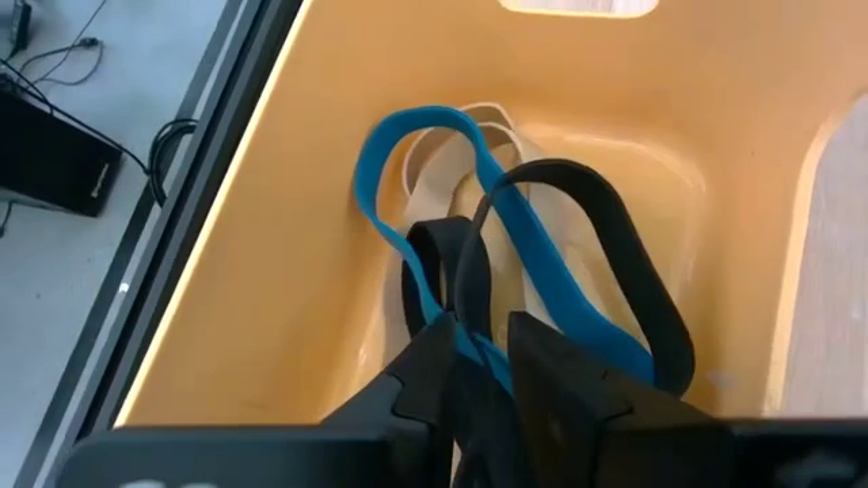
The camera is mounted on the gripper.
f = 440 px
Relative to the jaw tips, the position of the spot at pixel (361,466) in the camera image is lower.
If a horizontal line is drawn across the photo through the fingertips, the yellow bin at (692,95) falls above it.
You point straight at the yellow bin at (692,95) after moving 7.2 cm to the right and 5.4 cm up.
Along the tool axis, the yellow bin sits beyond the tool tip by 5.3 cm.
